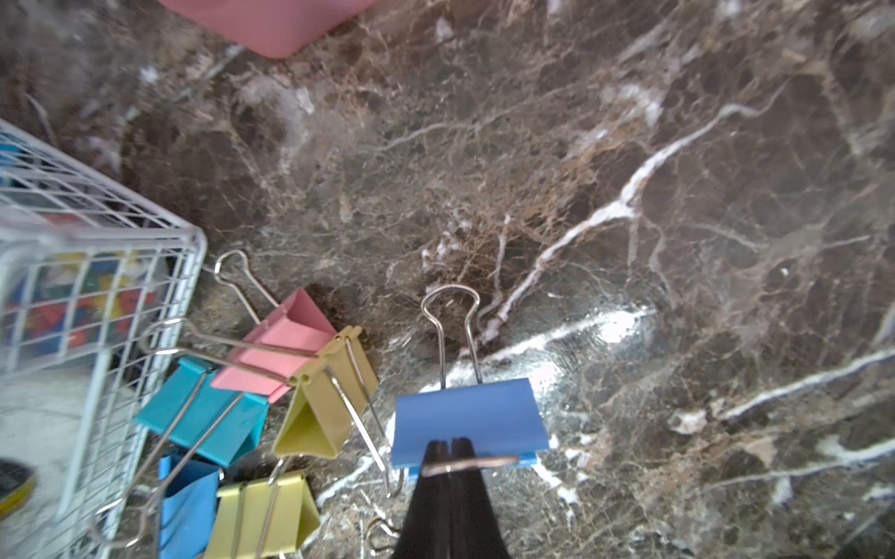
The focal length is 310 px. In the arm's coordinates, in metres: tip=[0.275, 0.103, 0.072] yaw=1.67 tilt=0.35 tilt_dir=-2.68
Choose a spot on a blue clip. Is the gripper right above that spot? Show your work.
Blue clip: pixel (234, 437)
Spot straight below the gripper: (462, 370)
Offset right in the image ≈ -0.113 m
Offset up in the image ≈ -0.031 m
Image right, in the arm's axes = (cos(yaw), sin(yaw)) = (cos(1.67), sin(1.67)) = (-0.099, 0.995)
Image up, in the arm's axes = (-sin(yaw), cos(yaw)) = (-0.995, -0.099)
Move = offset right × image right + offset up × image up = -0.113 × (-0.099, 0.995) + (-0.031) × (-0.995, -0.099) = (0.042, -0.109) m
Target = tip + move = (0.275, 0.103) + (0.042, -0.109) = (0.317, -0.006) m
Distance to move = √(0.042² + (-0.109)²) = 0.117 m
Lined up (within 0.02 m)? 0.117 ≥ 0.02, so no
